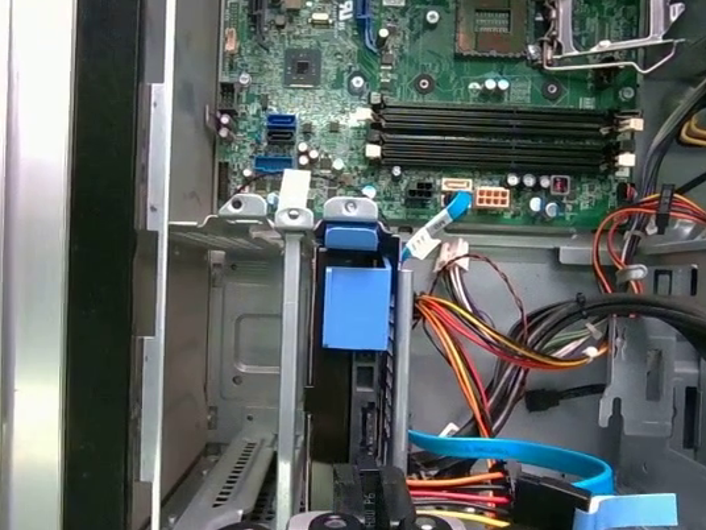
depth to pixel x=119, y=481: 5.8in
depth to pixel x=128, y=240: 5.9in
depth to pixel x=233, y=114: 11.8in
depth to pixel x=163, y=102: 6.1in
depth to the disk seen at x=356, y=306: 6.5in
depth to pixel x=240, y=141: 12.0in
